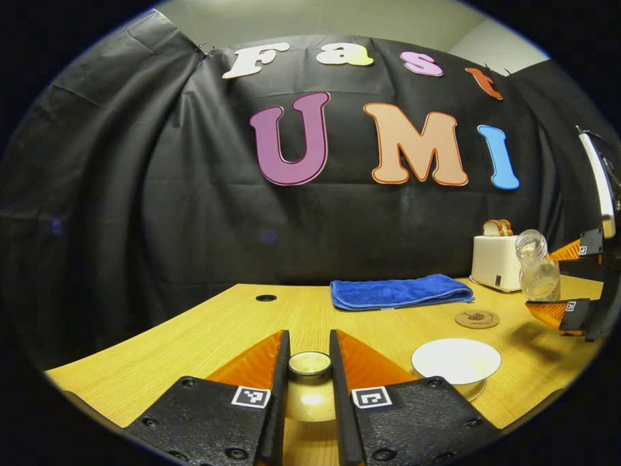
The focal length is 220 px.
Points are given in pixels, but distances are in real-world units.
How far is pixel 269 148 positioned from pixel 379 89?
1.586 feet

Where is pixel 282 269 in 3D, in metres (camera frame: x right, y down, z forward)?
(-0.092, 0.133, 0.694)

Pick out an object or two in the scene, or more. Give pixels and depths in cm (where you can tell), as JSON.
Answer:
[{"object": "small lid", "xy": [310, 364], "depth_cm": 9.8}, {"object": "table", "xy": [195, 335], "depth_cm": 29.5}, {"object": "uncovered cup", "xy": [455, 360]}]

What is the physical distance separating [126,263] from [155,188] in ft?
0.913

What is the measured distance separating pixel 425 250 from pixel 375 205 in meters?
0.235

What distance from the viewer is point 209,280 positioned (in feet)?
2.253

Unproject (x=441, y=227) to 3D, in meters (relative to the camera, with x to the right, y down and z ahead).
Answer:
(0.421, -0.022, 0.615)

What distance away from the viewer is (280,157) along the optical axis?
0.662 metres

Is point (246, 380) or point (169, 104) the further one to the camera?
point (169, 104)

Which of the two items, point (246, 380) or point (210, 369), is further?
point (210, 369)

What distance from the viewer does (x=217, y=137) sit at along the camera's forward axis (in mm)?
679

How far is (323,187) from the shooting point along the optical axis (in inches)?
25.87

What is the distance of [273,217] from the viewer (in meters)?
0.685

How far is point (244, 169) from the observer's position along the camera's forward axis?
688 mm

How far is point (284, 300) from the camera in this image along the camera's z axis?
0.543 meters

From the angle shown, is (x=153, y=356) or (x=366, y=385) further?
(x=153, y=356)

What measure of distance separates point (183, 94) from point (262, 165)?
0.520 meters

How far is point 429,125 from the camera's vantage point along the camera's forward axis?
0.585m
